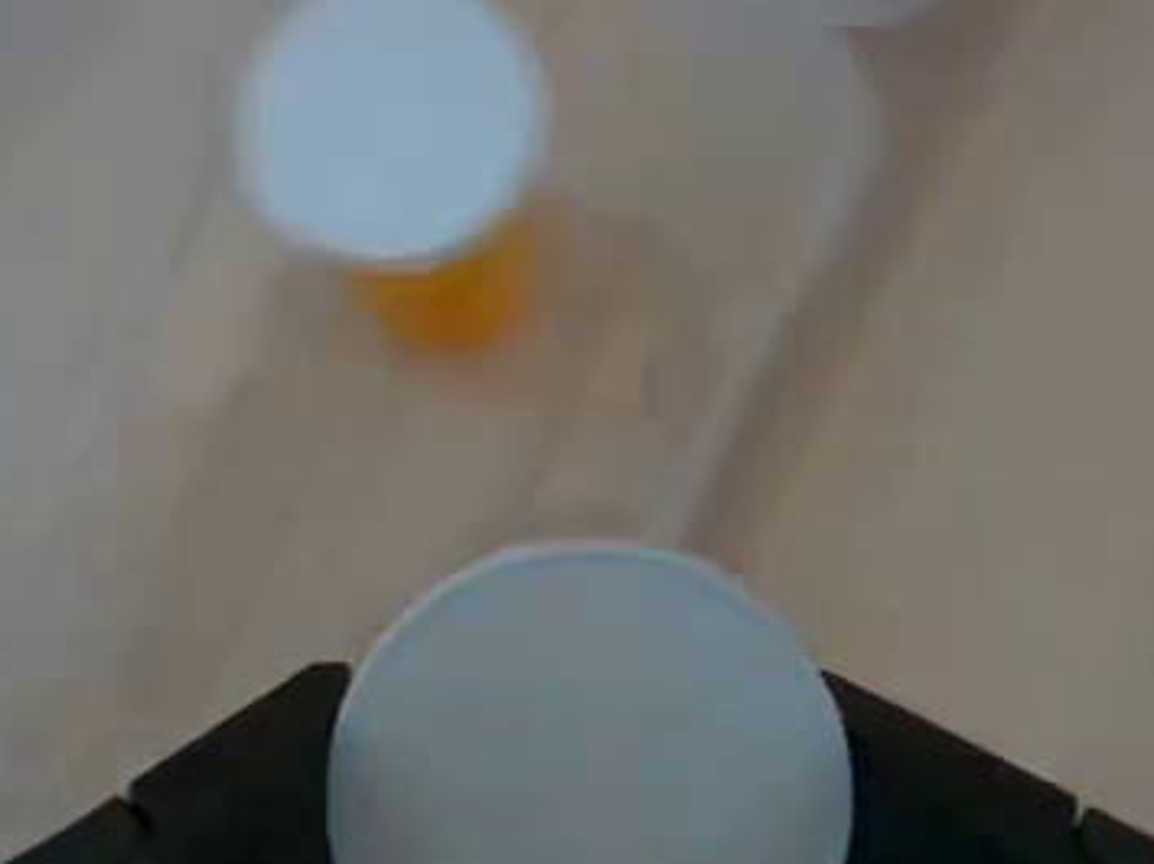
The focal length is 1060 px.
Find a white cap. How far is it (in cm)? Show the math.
Position in the image: (392, 115)
Edges: (239, 117), (542, 117)
Apparent size = 542 − 239 = 303 px
True size ≈ 4.4 cm
Distance = focal length × true size / apparent size = 1060 × 4.4 / 303 = 15.4 cm
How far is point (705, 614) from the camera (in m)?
0.09
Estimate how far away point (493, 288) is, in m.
0.20
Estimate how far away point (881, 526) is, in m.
0.21
